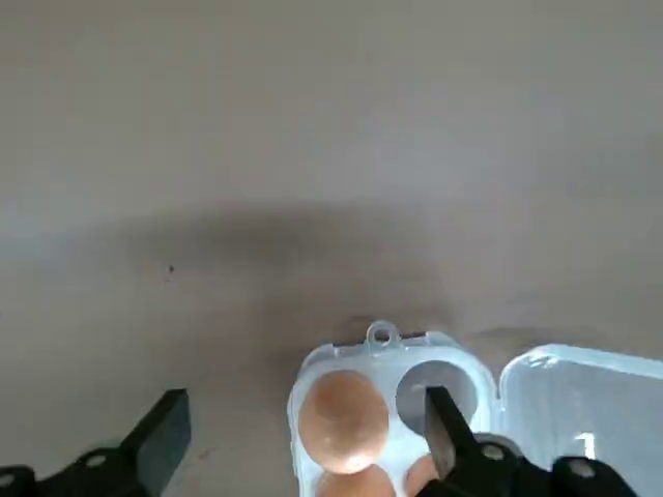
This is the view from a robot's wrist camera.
1. What is the depth value of the carton at <402, 355>?
Around 20.1 cm.
2. From where the camera is, is the spot at pixel <18, 214> the more distant one compared to the spot at pixel <157, 408>? Return a boolean.
True
3. The spot at pixel <2, 274> closer than 10 cm to the lens? Return a boolean.
False
